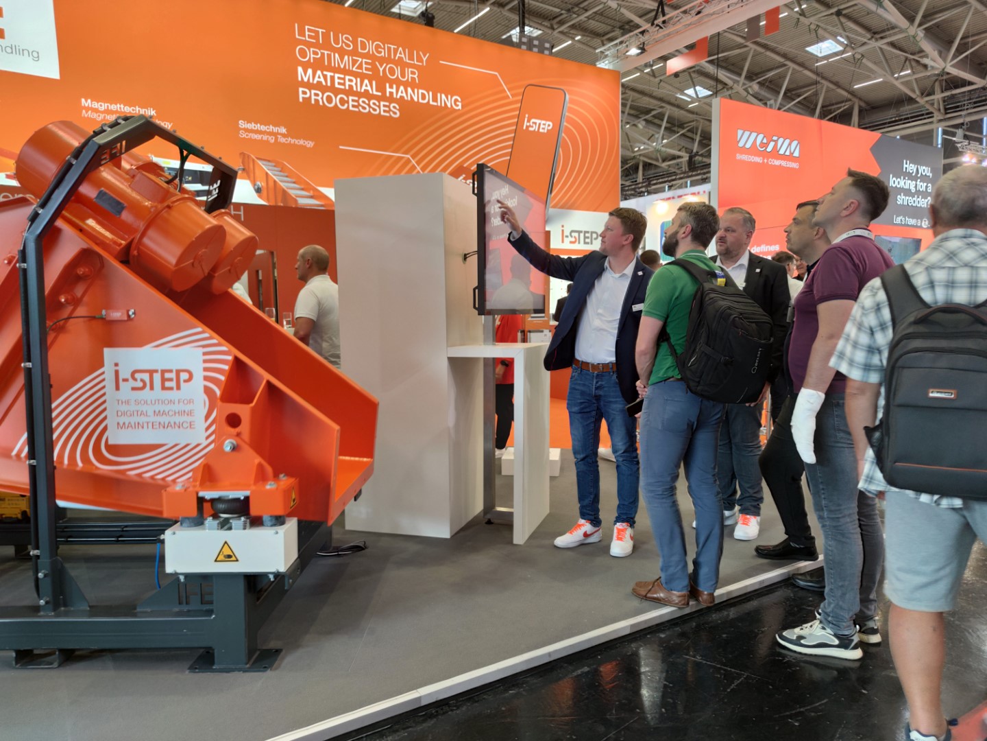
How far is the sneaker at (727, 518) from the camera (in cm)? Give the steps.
Opposite edges: (691, 523), (738, 516)
True span parallel to the image plane ≈ 28.9 cm
Span in the image = √((738 − 691)² + (523 − 516)²) = 48 px
Focal length ≈ 680 px
Distance from the camera = focal length × true span ÷ span in the image = 680 × 28.9 ÷ 48 = 409.4 cm
